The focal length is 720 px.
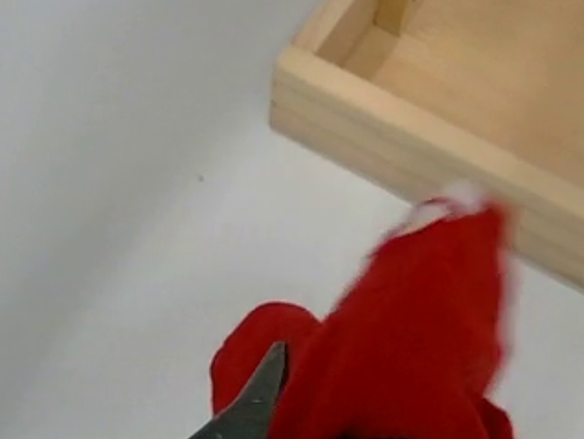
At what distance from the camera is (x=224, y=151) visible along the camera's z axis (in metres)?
0.380

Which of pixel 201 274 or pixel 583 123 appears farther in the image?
pixel 583 123

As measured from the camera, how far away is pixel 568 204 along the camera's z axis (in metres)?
0.317

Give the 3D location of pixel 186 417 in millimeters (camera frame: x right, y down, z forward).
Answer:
(-46, 86, 309)

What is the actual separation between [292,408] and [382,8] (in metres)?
0.353

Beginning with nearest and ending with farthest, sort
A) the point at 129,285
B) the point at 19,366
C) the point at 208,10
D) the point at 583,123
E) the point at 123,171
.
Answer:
the point at 19,366 < the point at 129,285 < the point at 123,171 < the point at 583,123 < the point at 208,10

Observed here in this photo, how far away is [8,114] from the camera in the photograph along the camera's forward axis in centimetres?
38.2

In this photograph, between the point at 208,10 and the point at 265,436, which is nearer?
the point at 265,436

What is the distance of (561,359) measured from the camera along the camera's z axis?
0.334 m

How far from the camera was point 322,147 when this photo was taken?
0.378 meters

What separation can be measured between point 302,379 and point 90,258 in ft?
0.876

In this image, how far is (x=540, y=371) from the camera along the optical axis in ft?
1.083

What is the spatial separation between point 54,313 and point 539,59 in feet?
0.992

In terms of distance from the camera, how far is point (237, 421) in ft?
0.331

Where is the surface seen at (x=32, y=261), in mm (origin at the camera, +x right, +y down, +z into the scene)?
(-122, 20, 342)

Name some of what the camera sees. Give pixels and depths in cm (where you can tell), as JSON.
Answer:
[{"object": "table", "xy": [2, 142], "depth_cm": 37.4}, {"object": "red sock", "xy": [415, 335]}]

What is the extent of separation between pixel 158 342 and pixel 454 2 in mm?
270

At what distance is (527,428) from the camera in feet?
1.036
